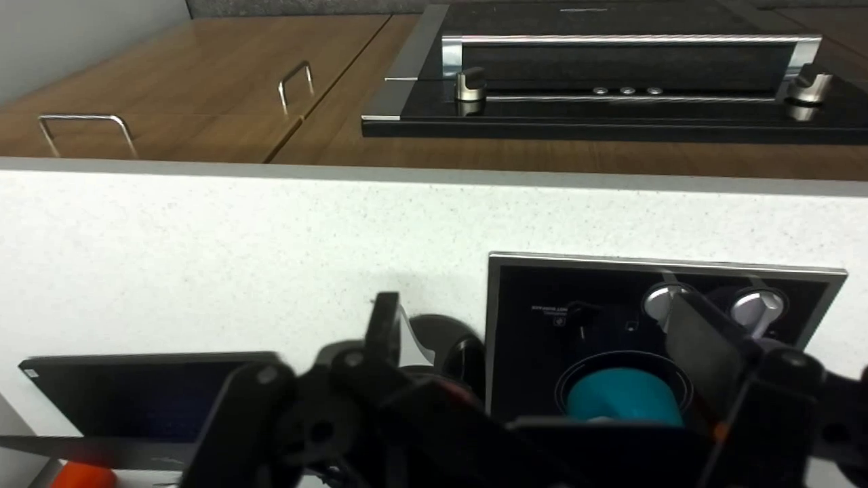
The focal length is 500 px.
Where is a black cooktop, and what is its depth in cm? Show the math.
Location: (634, 70)
Endpoints: (393, 66), (833, 73)
Apparent span = √((833 − 393)² + (73 − 66)²) = 440 px
Physical span ≈ 51.2 cm
Distance = focal length × physical span ÷ apparent span = 500 × 51.2 ÷ 440 = 58.2 cm
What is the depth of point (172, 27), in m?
1.174
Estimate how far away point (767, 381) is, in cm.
9.9
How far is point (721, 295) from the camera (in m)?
0.444
